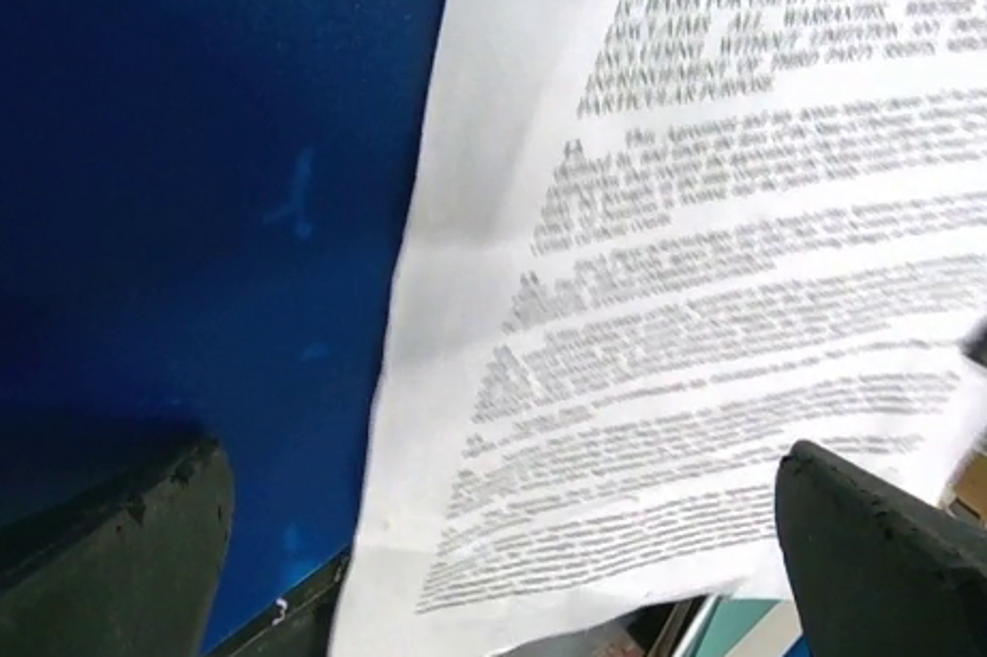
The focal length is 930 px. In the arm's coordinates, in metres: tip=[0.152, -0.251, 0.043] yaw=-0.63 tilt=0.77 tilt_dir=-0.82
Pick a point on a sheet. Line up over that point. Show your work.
Sheet: at (821, 31)
Where the gripper would land: (375, 330)
Gap right in the picture ≈ 0.093 m
Gap up in the picture ≈ 0.024 m
Picture right, in the arm's axes = (cos(yaw), sin(yaw)) = (cos(-0.63), sin(-0.63)) = (0.808, -0.589)
Picture up, in the arm's axes = (-sin(yaw), cos(yaw)) = (0.589, 0.808)
Move = gap right × picture right + gap up × picture up = 0.093 × (0.808, -0.589) + 0.024 × (0.589, 0.808) = (0.089, -0.035) m
Goal = tip + move = (0.152, -0.251) + (0.089, -0.035) = (0.241, -0.286) m
Length of the move = √(0.089² + (-0.035)²) = 0.096 m
Lined up to begin with (within 0.02 m)? 0.096 ≥ 0.02, so no
